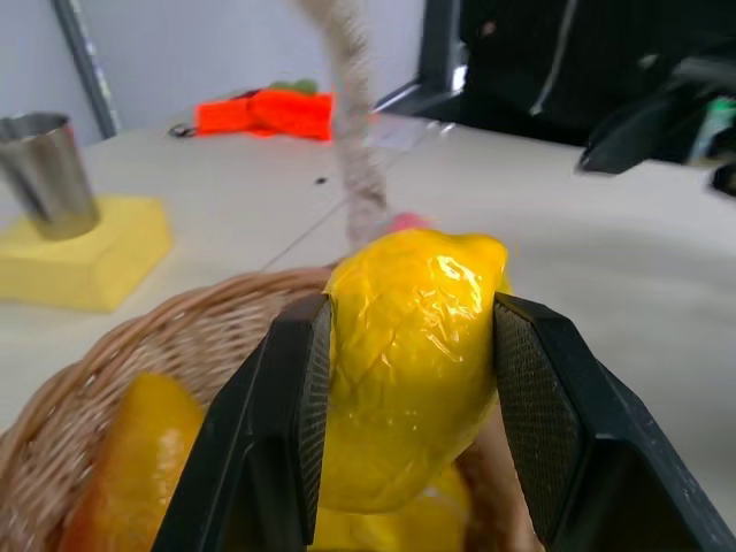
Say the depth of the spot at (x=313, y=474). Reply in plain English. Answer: I'd say 7.3 cm.
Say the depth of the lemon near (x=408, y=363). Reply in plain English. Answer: I'd say 9.3 cm.
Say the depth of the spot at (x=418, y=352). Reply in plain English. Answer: I'd say 9.3 cm.
